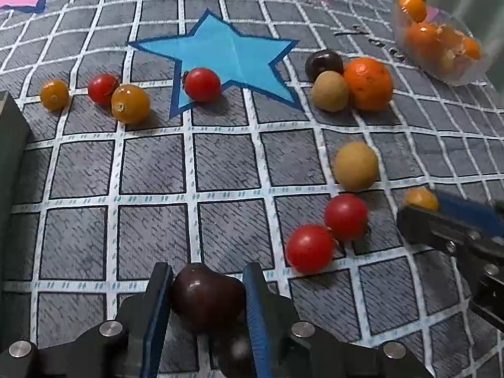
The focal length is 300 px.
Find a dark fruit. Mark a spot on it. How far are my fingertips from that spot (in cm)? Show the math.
Where the fingertips would meet: at (207, 272), depth ≈ 13.1 cm
Dark fruit: at (208, 300), depth ≈ 10.3 cm
Forward = object depth − fingertip depth = 10.3 − 13.1 = -2.8 cm
Right of the fingertips ≈ 0.1 cm
Down from the fingertips ≈ 0.3 cm
Total distance = √(forward² + right² + down²) = √((-2.8)² + 0.1² + 0.3²) = 2.8 cm
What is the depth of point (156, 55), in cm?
20.5
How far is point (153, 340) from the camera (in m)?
0.08
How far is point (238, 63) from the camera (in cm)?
20.5
